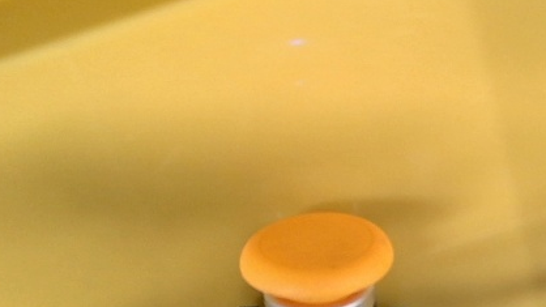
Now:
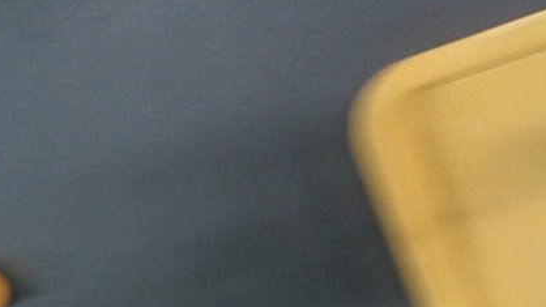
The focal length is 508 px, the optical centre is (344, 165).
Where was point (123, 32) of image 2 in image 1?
out of view
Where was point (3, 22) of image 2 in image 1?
out of view
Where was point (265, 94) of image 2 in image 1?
out of view
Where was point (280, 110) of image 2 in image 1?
out of view
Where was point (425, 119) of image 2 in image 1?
out of view
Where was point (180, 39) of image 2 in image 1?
out of view
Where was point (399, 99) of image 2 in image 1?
out of view
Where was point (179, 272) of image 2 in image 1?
out of view
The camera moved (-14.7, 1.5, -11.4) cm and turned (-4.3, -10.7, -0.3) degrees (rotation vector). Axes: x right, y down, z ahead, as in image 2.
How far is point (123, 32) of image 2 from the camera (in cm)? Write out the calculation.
Match in image 1: out of view, so can't triangulate
Depth by eye: about 28.1 cm
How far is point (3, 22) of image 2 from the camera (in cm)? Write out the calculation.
Match in image 1: out of view, so can't triangulate
Depth by eye: about 28.7 cm
